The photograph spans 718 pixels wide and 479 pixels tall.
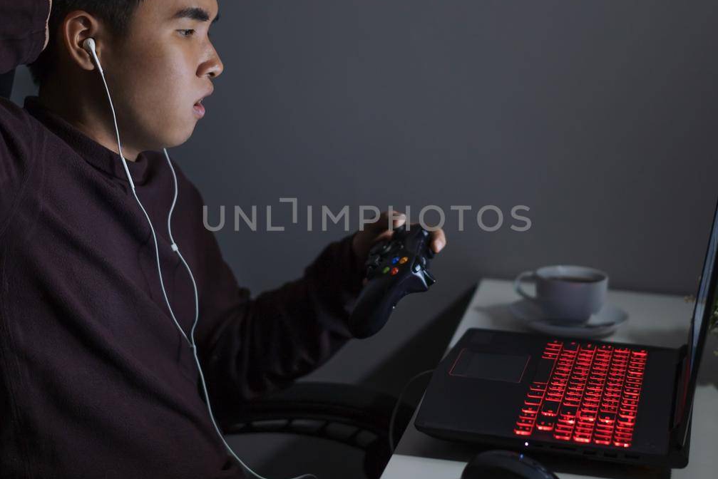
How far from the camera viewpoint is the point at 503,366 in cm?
106

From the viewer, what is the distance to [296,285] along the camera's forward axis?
130 cm

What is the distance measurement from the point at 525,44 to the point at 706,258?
52cm

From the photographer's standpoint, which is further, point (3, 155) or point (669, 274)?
point (669, 274)

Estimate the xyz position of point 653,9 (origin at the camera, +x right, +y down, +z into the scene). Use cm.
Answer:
(48, -37, 136)

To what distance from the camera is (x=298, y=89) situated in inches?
60.5

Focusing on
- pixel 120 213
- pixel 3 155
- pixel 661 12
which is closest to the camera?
pixel 3 155

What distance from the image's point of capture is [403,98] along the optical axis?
1489mm

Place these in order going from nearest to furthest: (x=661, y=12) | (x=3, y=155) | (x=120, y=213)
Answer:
(x=3, y=155) → (x=120, y=213) → (x=661, y=12)

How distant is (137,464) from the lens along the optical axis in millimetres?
1006

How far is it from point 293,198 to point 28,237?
0.73 metres

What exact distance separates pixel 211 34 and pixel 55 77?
52cm

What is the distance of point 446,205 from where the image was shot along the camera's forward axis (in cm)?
152

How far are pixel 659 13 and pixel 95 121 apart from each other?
90cm

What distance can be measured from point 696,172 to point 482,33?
1.41 ft

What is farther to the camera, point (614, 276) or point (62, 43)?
point (614, 276)

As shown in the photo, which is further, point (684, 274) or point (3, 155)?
point (684, 274)

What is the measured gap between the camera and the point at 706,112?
138 cm

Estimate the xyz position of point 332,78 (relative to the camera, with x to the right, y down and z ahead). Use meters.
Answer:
(-0.05, -0.29, 1.52)

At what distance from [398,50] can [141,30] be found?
21.7 inches

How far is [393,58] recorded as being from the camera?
1478 mm

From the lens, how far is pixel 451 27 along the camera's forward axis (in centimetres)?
144

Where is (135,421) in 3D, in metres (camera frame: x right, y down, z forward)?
(-0.26, 0.21, 1.00)
